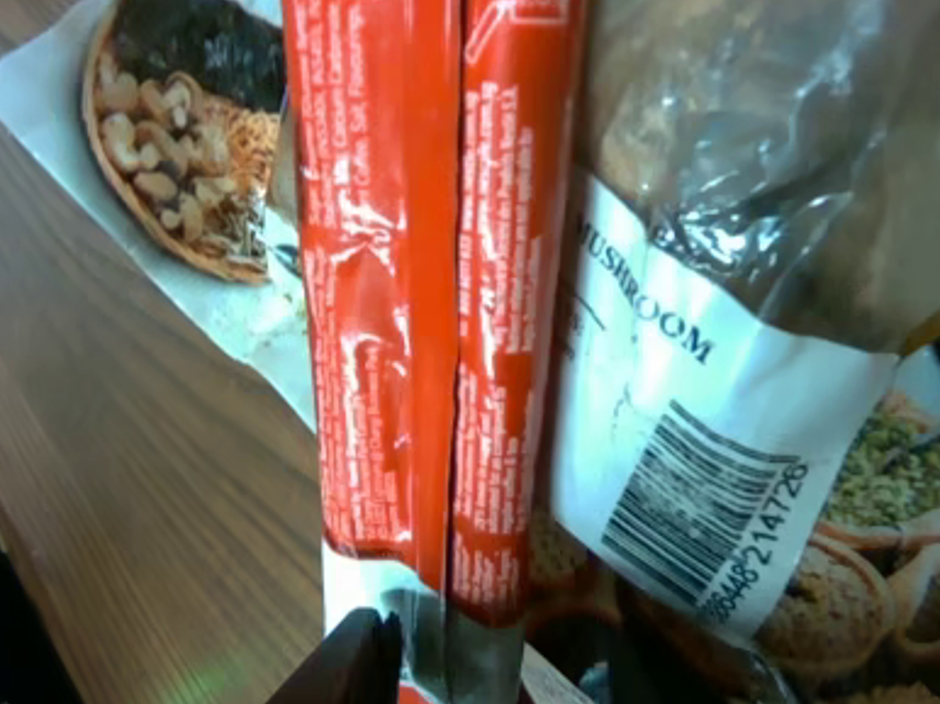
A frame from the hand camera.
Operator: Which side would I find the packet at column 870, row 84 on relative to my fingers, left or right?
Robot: right
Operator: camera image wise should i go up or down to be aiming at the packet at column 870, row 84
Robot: up
